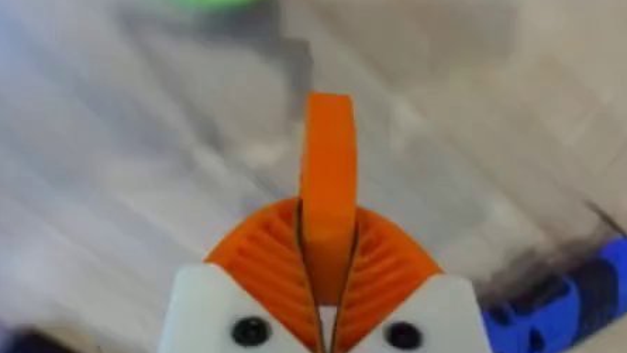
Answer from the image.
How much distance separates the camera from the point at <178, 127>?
I'd say 286 mm.
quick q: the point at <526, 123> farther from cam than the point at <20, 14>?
yes
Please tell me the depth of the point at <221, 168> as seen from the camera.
I'd estimate 296 mm.
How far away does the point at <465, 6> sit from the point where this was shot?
The camera is 282 mm from the point at <465, 6>.
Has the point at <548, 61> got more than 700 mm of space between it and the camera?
no
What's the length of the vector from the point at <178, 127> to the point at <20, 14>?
It comes to 92 mm.
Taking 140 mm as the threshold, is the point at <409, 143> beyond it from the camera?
yes
